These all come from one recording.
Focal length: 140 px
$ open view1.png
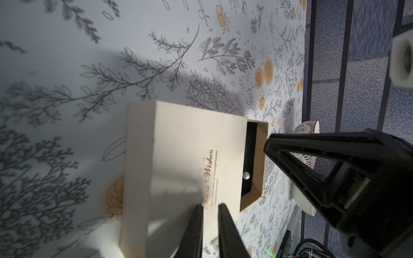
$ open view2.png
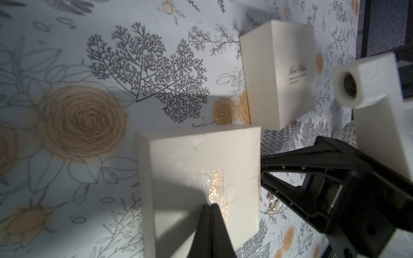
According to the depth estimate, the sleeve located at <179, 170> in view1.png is 3 in from the camera.
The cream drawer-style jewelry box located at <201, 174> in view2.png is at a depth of 4 in.
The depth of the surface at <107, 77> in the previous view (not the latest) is 3 in.
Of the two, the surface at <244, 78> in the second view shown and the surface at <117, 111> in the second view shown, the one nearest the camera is the surface at <117, 111> in the second view shown.
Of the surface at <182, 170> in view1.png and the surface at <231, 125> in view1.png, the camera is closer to the surface at <182, 170> in view1.png.
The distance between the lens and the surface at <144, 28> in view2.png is 4 in.
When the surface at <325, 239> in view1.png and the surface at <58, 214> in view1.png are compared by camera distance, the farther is the surface at <325, 239> in view1.png.
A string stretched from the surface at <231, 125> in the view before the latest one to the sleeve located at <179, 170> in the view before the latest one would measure 2 in.
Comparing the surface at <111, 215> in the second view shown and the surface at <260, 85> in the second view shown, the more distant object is the surface at <260, 85> in the second view shown.
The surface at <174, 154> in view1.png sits 3 in from the camera.
